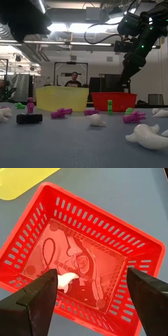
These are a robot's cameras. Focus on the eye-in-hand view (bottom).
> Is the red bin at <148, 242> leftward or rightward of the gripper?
For alignment with the red bin at <148, 242>, the direction of travel is right.
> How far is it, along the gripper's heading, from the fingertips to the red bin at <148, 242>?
The gripper's remaining advance to be level with the red bin at <148, 242> is 7 centimeters.
